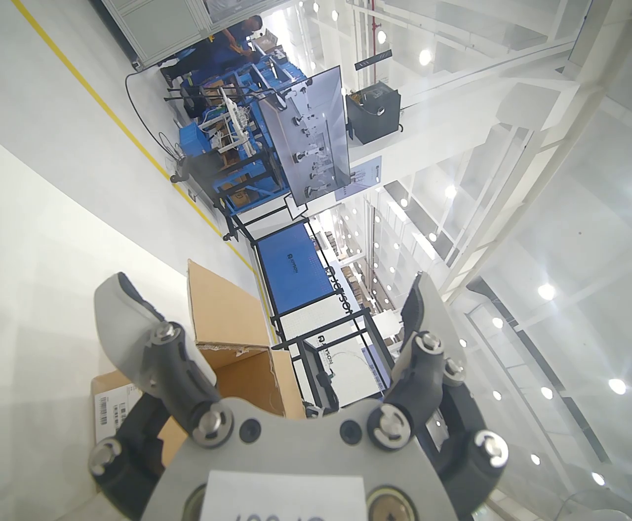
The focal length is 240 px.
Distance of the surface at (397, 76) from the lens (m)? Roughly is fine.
6.46 meters
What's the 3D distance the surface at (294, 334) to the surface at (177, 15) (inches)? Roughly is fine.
149 inches
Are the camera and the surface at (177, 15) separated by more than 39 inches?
yes
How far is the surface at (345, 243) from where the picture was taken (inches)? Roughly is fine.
320 inches
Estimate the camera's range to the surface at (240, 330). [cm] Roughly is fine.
44 centimeters
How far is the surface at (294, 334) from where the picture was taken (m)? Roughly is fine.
3.33 meters
